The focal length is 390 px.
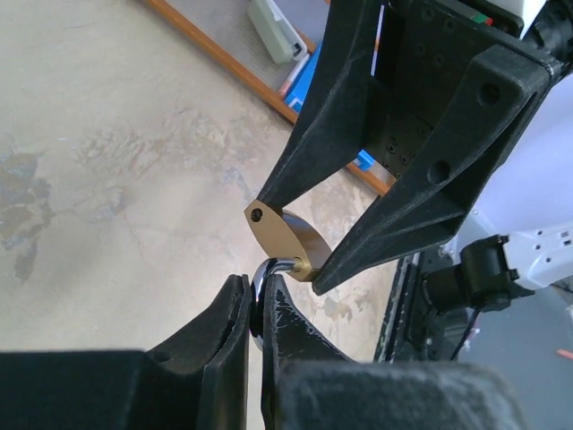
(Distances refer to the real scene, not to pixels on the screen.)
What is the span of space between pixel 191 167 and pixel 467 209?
1.071ft

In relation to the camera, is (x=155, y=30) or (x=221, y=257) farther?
(x=155, y=30)

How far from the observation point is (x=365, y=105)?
0.656 feet

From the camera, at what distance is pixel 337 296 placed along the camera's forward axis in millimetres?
492

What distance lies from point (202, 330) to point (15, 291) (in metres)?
0.284

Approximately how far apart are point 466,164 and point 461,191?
0.035 meters

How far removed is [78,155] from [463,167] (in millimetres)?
349

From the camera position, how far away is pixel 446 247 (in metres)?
0.682

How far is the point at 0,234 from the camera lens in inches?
11.94

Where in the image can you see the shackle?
(274,267)

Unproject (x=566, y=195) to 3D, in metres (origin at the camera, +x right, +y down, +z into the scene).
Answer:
(0.525, -0.036, 0.725)

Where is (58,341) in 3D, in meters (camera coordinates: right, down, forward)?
(-0.181, 0.100, 0.299)

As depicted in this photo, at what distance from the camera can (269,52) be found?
587 millimetres

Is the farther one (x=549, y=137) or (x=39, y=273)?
(x=549, y=137)

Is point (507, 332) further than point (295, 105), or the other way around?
point (507, 332)

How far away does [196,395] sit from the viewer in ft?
0.153

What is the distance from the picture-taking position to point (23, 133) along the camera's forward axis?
344 millimetres

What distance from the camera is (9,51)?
0.366 meters
